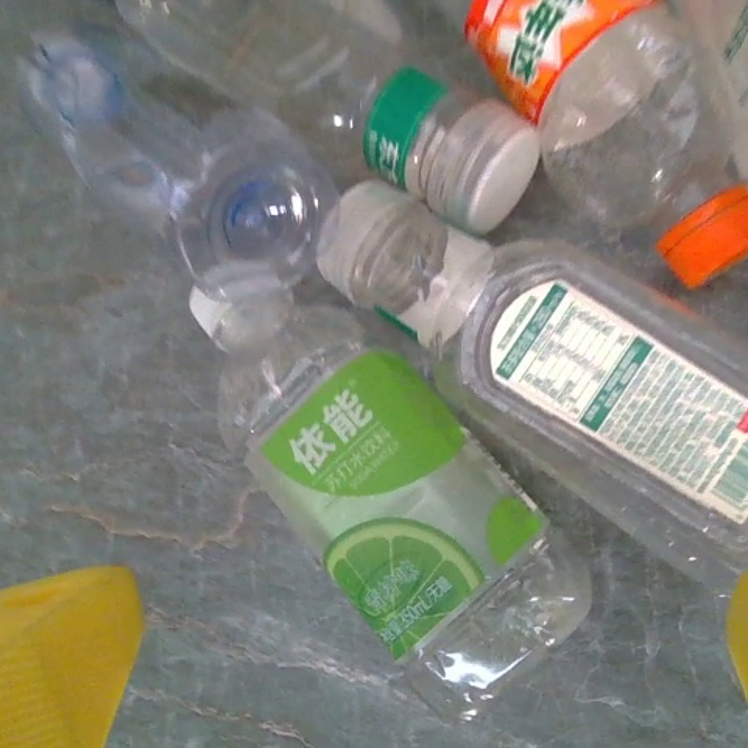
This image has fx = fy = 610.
If the robot kept only the right half of the image, would the orange-red label at (x=527, y=39) still be visible?
yes
Scanning this image right to left, as in Arabic, would you reach the orange-red label at (x=527, y=39) before or after the centre?
before
